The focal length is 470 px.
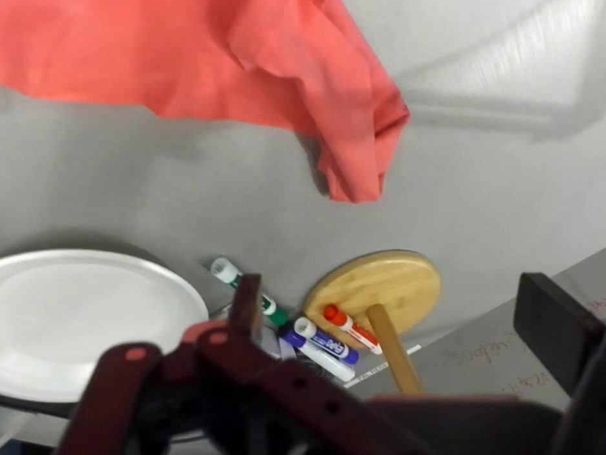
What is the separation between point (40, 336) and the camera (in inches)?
17.05

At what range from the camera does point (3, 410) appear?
483mm

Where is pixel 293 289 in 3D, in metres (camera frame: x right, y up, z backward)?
(-0.010, -0.063, -0.486)

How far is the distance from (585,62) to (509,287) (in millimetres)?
302

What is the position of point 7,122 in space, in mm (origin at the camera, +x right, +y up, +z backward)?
(-187, 67, -297)

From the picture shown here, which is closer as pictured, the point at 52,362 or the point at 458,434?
the point at 458,434

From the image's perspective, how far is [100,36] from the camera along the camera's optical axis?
0.256 m

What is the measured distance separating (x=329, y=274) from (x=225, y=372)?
38.1 cm

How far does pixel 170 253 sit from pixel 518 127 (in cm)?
32.0

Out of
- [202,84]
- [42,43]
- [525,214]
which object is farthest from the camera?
[525,214]

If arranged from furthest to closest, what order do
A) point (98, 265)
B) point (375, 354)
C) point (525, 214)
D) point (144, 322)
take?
point (375, 354)
point (525, 214)
point (144, 322)
point (98, 265)

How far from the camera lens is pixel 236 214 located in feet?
1.301

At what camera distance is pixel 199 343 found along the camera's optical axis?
4.45 inches

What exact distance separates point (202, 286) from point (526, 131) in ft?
1.063

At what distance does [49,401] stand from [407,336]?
0.417 meters

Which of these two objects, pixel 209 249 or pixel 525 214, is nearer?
pixel 209 249

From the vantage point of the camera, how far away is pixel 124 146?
0.328 metres

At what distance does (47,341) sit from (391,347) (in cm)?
33.5

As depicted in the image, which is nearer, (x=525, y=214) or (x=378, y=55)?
(x=378, y=55)

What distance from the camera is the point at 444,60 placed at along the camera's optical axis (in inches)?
13.61

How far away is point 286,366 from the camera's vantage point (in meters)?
0.097

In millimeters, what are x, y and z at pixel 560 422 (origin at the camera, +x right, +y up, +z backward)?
(43, -33, -80)

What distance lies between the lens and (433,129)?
38.8cm
